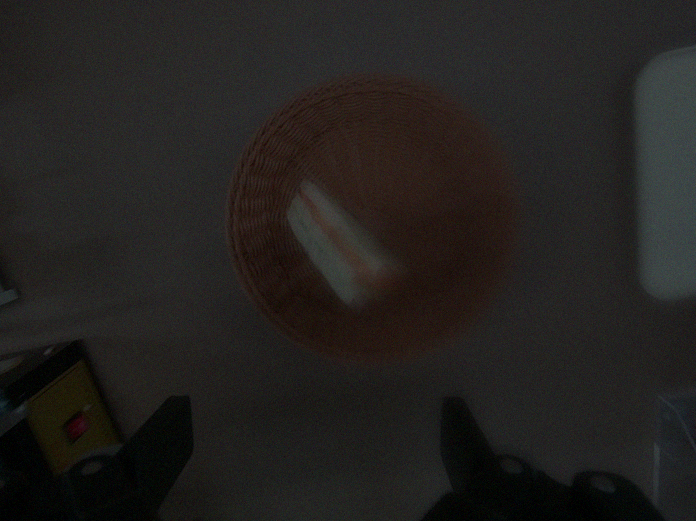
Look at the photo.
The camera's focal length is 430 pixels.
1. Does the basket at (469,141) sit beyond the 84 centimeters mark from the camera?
No
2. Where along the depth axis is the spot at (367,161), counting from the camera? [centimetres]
Approx. 45.1 centimeters
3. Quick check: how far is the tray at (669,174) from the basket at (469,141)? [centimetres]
Approx. 23.2 centimeters
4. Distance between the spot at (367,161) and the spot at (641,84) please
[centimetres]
Approx. 28.8 centimeters
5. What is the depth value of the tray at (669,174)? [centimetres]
Approx. 45.2 centimeters
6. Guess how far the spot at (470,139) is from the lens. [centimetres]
Approx. 40.7 centimeters
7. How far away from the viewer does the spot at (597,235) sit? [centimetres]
Approx. 47.4 centimeters
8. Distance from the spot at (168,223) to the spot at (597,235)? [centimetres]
Approx. 48.6 centimeters
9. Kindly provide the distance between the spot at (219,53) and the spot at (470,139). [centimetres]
Approx. 26.8 centimeters
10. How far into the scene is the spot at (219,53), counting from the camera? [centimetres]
Approx. 43.7 centimeters
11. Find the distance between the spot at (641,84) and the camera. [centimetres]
Approx. 42.9 centimeters
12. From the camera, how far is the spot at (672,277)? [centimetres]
Approx. 48.1 centimeters
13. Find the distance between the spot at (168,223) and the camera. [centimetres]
Approx. 48.4 centimeters
